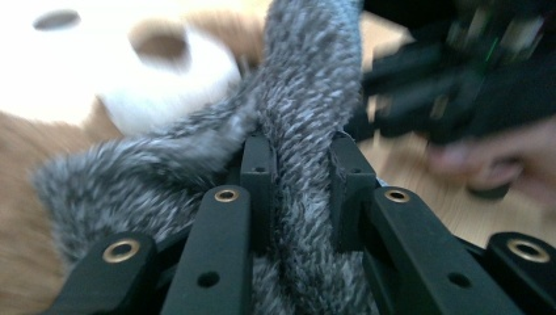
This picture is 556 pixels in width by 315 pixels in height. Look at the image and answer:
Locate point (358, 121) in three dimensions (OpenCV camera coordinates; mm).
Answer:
(39, -18, 139)

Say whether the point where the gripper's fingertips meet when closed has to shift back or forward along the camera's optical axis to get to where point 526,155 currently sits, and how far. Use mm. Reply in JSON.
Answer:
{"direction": "forward", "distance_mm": 42}

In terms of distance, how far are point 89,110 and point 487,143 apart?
0.945 feet

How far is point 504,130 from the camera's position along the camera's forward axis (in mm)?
133

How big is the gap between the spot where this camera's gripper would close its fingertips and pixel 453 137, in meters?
0.082

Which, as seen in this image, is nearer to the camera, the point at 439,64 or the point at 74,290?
the point at 74,290

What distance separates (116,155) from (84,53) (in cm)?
26.9

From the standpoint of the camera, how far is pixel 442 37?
0.518 feet

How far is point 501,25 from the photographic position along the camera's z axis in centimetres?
12.9

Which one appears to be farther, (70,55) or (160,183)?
(70,55)

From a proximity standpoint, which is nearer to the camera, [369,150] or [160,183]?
[160,183]

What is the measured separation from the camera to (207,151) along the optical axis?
3.98 inches

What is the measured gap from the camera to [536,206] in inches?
8.45

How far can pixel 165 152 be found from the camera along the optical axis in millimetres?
93

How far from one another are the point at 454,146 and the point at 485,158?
0.090ft

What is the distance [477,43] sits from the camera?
0.453 feet

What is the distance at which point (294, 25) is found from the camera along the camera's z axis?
0.089 meters

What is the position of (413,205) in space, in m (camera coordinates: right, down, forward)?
(0.034, 0.012, 0.071)

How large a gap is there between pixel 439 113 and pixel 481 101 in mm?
17

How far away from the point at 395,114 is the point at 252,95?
69 millimetres

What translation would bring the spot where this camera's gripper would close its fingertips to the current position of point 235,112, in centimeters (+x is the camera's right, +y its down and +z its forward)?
(-2.1, -1.3, 0.2)

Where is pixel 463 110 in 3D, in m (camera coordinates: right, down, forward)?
(0.082, -0.021, 0.125)

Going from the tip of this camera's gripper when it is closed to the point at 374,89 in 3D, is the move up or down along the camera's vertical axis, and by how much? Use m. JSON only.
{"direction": "up", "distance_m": 0.035}

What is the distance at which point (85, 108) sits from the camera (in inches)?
9.73

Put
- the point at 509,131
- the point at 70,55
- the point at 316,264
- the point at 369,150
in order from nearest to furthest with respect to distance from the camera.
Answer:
the point at 316,264
the point at 509,131
the point at 369,150
the point at 70,55

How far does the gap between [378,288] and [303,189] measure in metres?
0.036

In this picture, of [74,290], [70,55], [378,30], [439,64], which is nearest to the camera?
[74,290]
